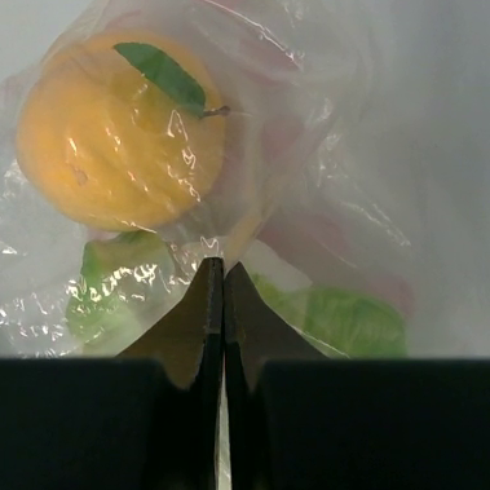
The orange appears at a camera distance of 161 mm.
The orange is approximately 71 mm in width.
